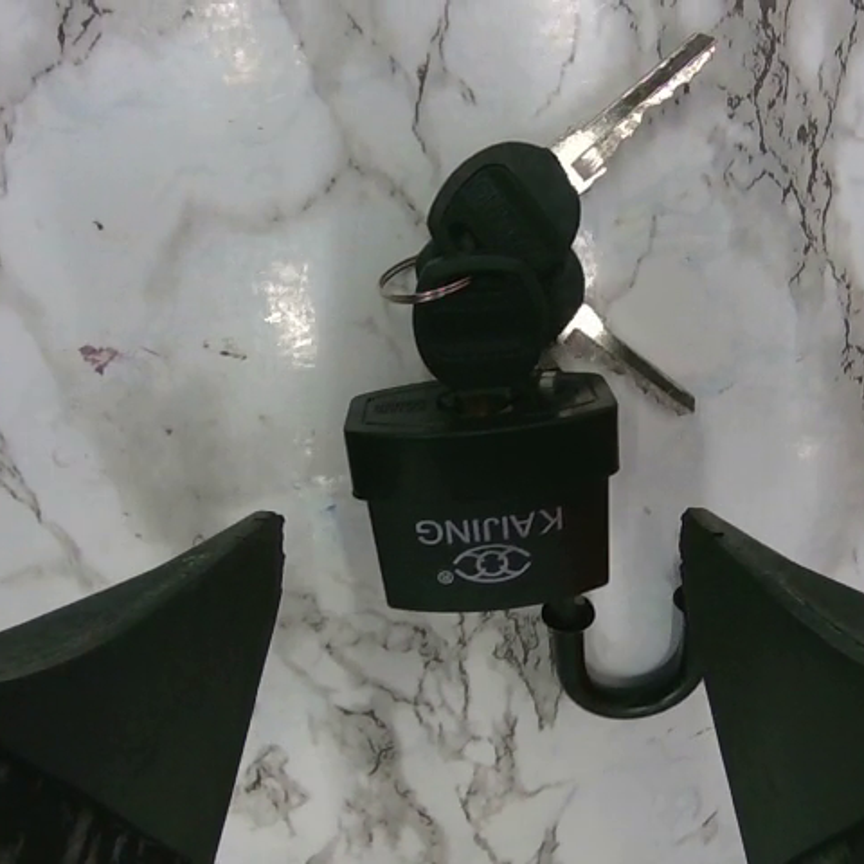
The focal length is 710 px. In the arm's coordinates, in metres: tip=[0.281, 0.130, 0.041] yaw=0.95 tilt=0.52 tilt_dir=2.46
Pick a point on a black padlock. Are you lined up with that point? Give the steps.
Black padlock: pixel (485, 486)
Where the gripper would land: (478, 528)
Gap right in the image ≈ 0.002 m
Gap up in the image ≈ 0.010 m
Image right, in the arm's axes = (cos(yaw), sin(yaw)) = (cos(0.95), sin(0.95)) = (0.582, 0.813)
Image up, in the arm's axes = (-sin(yaw), cos(yaw)) = (-0.813, 0.582)
Move = gap right × image right + gap up × image up = 0.002 × (0.582, 0.813) + 0.010 × (-0.813, 0.582) = (-0.007, 0.007) m
New position = tip + move = (0.281, 0.130) + (-0.007, 0.007) = (0.274, 0.137) m
Distance to move = √((-0.007)² + 0.007²) = 0.010 m
Lined up (within 0.02 m)? 0.010 < 0.02, so yes
